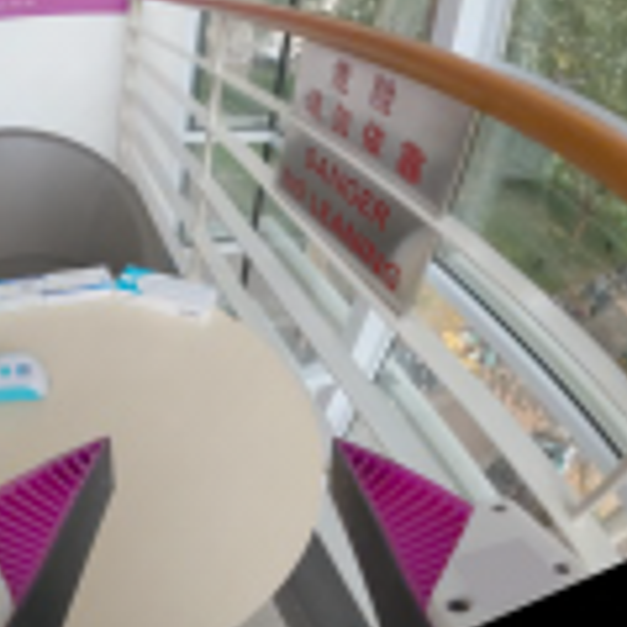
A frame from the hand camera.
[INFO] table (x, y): (34, 424)
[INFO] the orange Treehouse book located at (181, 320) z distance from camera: Orange Treehouse book not visible.
